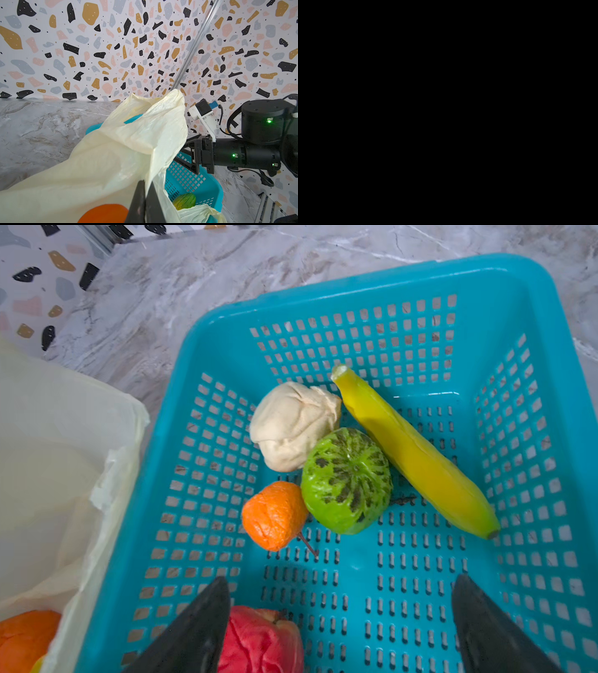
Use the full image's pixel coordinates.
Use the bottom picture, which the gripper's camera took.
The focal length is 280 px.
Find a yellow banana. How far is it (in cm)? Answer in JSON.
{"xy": [415, 451], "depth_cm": 22.0}
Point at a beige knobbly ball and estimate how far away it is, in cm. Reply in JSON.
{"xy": [293, 425], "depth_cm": 22.4}
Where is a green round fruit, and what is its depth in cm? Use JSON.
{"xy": [346, 481], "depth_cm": 18.6}
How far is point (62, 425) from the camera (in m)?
0.209
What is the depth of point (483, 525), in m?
0.175
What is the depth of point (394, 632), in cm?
20.4
